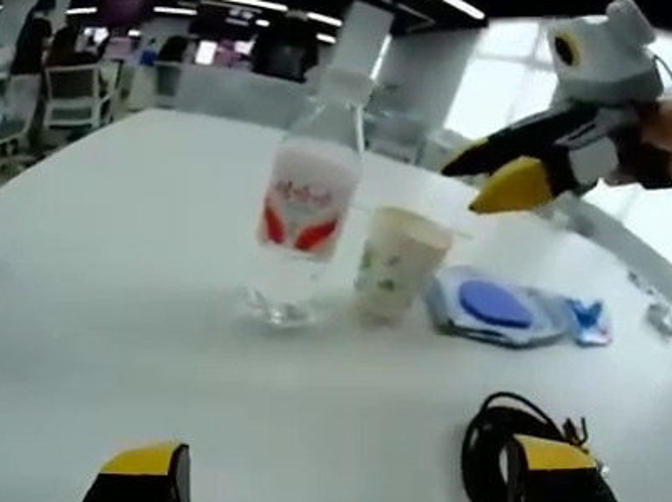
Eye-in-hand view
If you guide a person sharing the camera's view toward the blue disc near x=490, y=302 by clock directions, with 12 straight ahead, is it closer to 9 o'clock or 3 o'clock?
3 o'clock.
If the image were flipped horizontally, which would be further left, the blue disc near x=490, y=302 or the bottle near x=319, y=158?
The blue disc.
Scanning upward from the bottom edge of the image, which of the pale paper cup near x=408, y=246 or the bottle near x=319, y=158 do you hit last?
The bottle.
